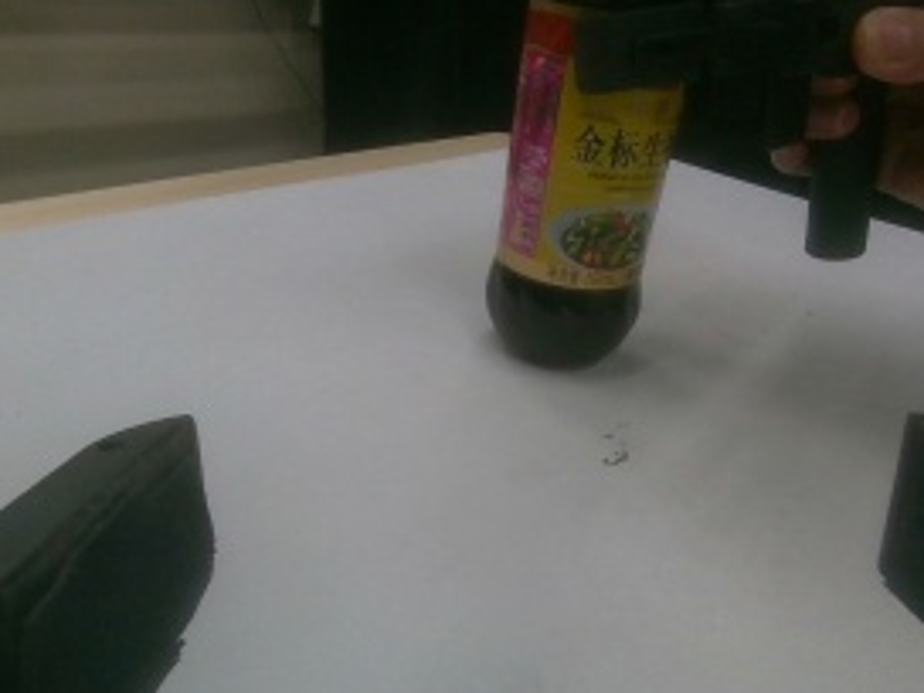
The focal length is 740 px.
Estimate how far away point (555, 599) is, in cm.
20.6
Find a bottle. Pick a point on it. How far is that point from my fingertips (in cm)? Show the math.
Where the fingertips would meet: at (535, 446), depth ≈ 11.4 cm
Bottle: at (589, 154), depth ≈ 25.7 cm
Ahead = object depth - fingertip depth = 25.7 - 11.4 = 14.3 cm
Right of the fingertips ≈ 3.1 cm
Down from the fingertips ≈ -9.2 cm
Total distance = √(ahead² + right² + down²) = √(14.3² + 3.1² + (-9.2)²) = 17.3 cm
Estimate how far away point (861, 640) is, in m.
0.205
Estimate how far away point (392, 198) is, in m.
0.479
